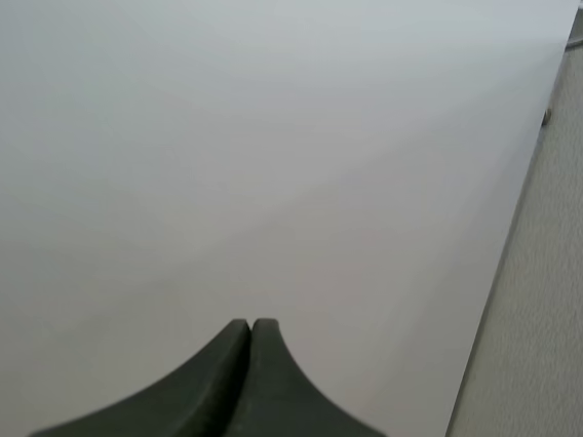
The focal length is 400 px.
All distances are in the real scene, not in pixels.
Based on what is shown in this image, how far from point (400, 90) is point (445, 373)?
0.337 m

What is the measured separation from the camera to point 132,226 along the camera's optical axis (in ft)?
1.103

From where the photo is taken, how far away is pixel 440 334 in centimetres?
45.7

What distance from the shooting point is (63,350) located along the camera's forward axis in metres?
0.347

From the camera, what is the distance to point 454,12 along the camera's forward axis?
361 mm

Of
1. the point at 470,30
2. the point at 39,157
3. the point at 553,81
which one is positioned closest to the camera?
the point at 39,157

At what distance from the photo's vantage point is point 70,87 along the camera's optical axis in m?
0.302

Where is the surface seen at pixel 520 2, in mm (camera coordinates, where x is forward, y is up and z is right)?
(372, 203, 216)

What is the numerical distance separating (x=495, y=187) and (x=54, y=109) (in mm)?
416

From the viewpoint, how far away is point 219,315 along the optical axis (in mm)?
379

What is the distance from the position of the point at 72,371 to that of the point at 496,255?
0.449 metres

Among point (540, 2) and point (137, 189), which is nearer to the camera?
point (137, 189)

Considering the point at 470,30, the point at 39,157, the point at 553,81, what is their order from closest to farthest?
the point at 39,157 < the point at 470,30 < the point at 553,81

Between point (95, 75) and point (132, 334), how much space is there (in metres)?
0.222

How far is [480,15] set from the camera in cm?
36.7

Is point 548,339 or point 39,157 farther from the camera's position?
point 548,339

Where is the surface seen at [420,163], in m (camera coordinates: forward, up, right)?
(0.392, 0.054, 0.127)

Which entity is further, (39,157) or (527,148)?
(527,148)

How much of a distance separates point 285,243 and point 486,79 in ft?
0.827

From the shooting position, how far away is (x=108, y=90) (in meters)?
0.309

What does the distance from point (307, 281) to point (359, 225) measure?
0.076 m

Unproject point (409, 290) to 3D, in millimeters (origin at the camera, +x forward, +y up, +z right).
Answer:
(430, -79, 128)

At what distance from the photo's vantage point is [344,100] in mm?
357
